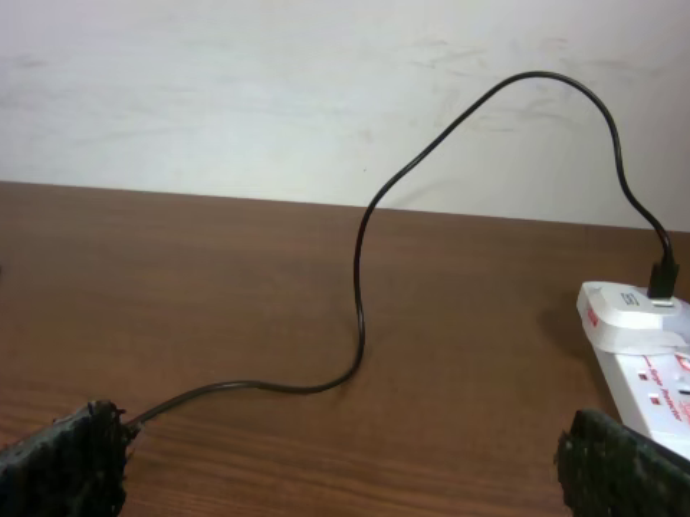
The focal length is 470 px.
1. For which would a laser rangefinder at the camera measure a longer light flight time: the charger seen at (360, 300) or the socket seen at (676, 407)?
The charger
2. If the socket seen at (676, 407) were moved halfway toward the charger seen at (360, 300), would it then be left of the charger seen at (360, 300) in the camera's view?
No
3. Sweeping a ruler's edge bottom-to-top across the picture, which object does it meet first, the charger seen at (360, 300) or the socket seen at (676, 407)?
The socket
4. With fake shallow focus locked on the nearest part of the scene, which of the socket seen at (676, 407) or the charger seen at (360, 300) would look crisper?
The socket
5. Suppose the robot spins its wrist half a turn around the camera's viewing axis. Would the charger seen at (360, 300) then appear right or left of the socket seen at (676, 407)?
Right
